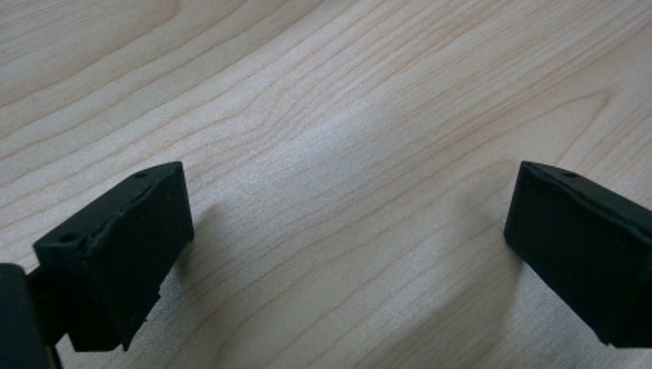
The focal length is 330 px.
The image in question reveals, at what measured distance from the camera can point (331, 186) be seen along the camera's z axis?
10.6 centimetres

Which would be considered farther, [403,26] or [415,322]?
[403,26]

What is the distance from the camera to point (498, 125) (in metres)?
0.115

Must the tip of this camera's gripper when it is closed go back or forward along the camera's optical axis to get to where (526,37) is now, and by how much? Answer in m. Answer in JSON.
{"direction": "forward", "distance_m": 0.019}

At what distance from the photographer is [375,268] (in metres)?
0.097

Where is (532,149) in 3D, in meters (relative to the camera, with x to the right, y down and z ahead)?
(0.070, -0.012, 0.112)

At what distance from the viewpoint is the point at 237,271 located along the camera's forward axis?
0.096 m

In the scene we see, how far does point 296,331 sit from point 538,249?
0.065 meters

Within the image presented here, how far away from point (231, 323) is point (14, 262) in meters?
0.067

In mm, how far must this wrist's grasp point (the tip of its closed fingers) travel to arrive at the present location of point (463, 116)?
46

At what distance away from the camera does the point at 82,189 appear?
104 millimetres

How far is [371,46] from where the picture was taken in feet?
0.417

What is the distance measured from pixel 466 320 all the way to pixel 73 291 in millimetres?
91

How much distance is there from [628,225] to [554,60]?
93 mm

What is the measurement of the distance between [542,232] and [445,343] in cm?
3.9

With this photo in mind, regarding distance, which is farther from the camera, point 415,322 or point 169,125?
point 169,125

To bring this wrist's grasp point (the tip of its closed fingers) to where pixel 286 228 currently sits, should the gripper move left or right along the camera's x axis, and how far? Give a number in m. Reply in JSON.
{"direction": "left", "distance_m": 0.022}

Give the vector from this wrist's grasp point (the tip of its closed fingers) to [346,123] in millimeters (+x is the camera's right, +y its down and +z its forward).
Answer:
(-3, -23, 3)

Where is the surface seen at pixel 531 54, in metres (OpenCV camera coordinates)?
(0.079, -0.050, 0.127)

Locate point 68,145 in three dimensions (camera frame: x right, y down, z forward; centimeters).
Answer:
(-8.5, -1.3, 11.0)

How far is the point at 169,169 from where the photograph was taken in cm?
7.9

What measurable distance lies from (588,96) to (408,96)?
66 mm

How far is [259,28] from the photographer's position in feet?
0.424

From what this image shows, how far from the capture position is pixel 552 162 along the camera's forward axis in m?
0.110

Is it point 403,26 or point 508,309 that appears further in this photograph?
point 403,26
